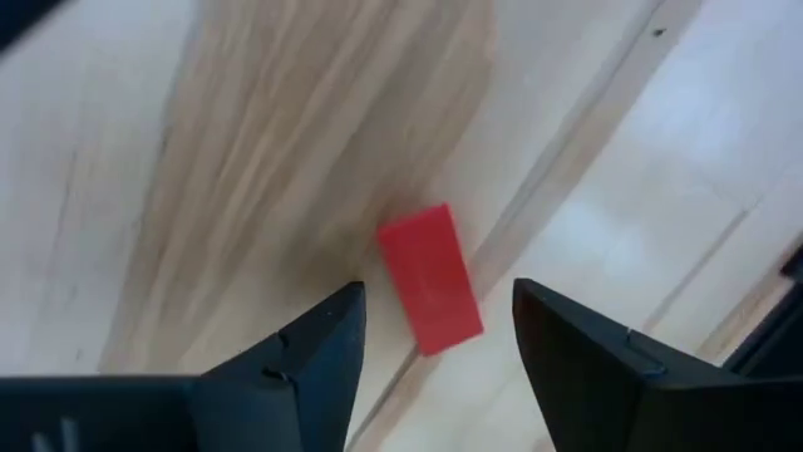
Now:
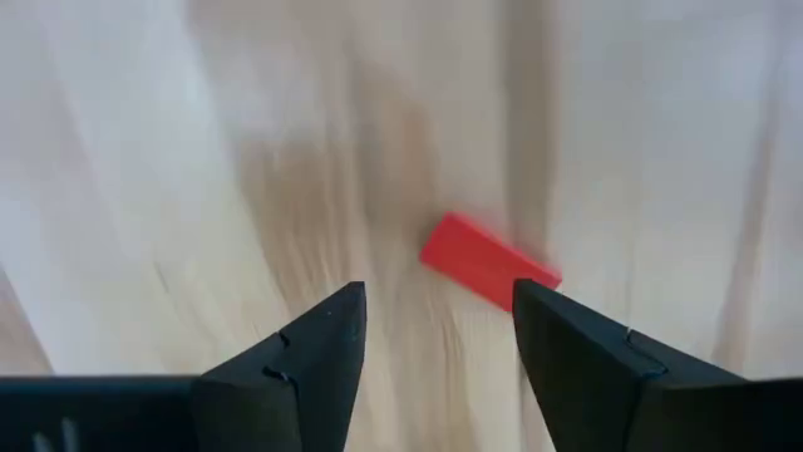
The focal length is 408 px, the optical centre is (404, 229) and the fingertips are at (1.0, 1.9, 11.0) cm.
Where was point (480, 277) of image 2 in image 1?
[428, 310]
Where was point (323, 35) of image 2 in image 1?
out of view
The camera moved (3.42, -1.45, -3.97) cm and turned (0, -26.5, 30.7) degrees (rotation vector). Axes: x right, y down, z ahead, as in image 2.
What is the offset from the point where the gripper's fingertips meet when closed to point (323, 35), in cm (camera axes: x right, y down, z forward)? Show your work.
Match in image 1: out of view, so can't triangulate
Estimated depth ≈ 11.8 cm
Right of the camera = (x − centre x) × depth / focal length = (323 − 404) × 11.8 / 408 = -2.3 cm
Down from the camera = (y − centre y) × depth / focal length = (35 − 229) × 11.8 / 408 = -5.6 cm
Offset = (right, down, depth) − fingertips = (-2.3, -5.6, 11.8) − (1.0, 1.9, 11.0) = (-3.3, -7.5, 0.8) cm
Between the fingers? no
